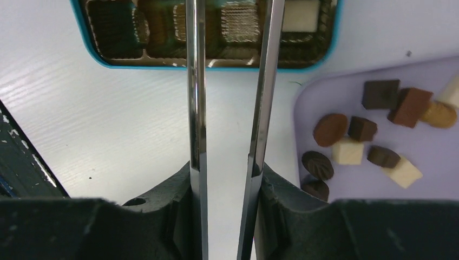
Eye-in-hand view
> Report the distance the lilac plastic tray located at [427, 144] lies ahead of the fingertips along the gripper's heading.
58 millimetres
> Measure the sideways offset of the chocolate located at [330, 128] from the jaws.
right 100 millimetres
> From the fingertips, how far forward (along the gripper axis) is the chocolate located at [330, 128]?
62 millimetres
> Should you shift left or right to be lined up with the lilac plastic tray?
right
